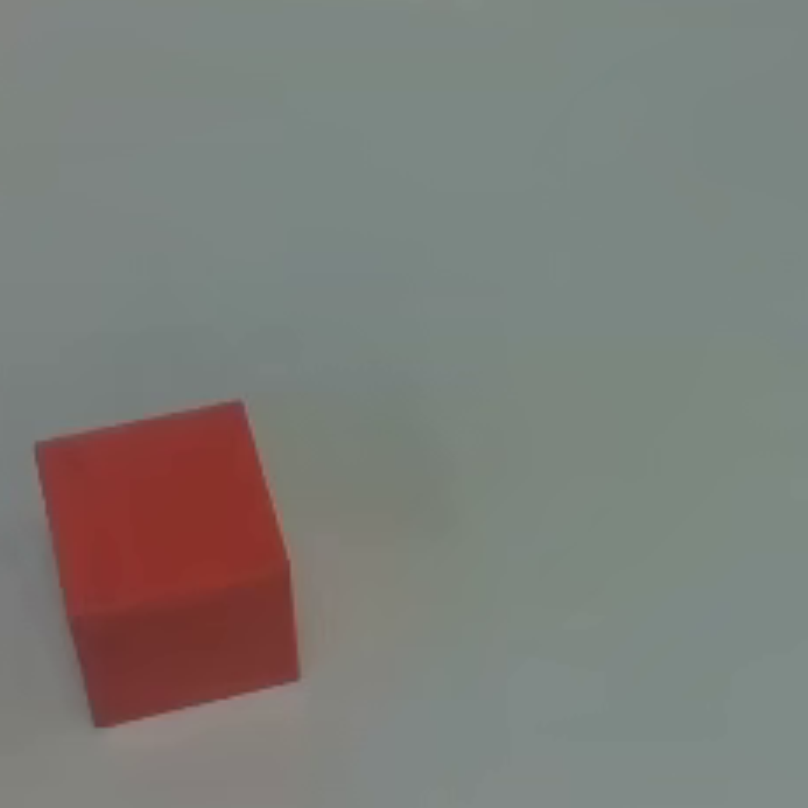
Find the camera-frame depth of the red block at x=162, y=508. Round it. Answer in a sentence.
The estimated depth of the red block at x=162, y=508 from the camera is 15 in.
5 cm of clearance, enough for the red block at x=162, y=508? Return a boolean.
True
